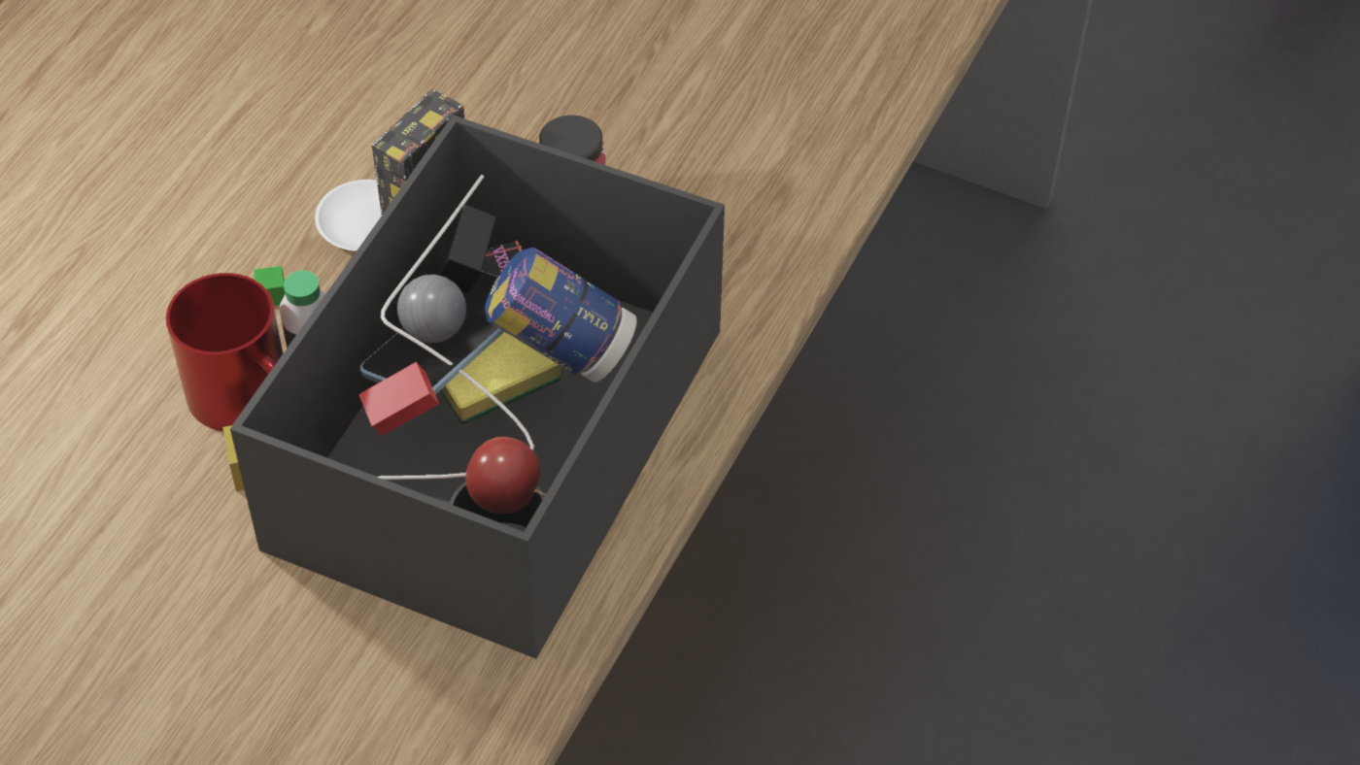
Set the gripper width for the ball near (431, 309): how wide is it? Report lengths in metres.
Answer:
Roughly 0.06 meters
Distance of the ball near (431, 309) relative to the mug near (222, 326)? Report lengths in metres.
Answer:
Roughly 0.24 meters
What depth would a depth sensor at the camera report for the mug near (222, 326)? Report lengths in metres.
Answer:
Roughly 2.02 meters
